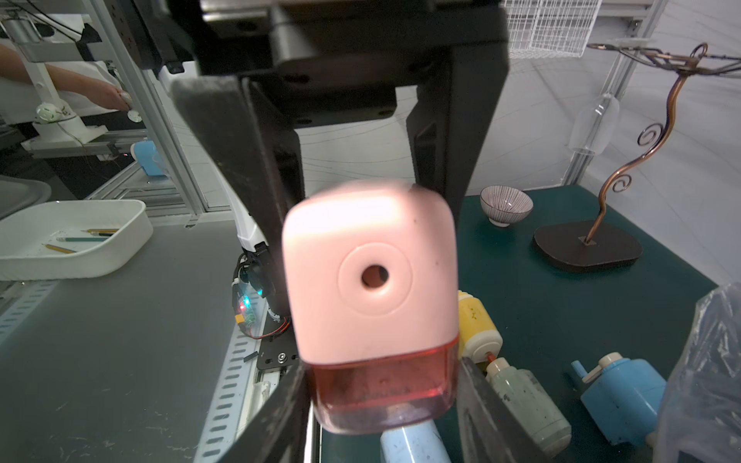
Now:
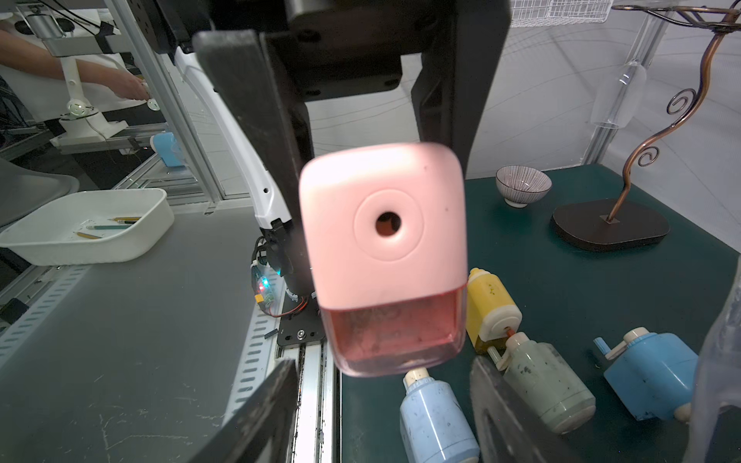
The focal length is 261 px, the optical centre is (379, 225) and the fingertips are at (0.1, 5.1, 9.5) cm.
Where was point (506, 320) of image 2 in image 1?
[487, 345]
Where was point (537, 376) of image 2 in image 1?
[516, 404]
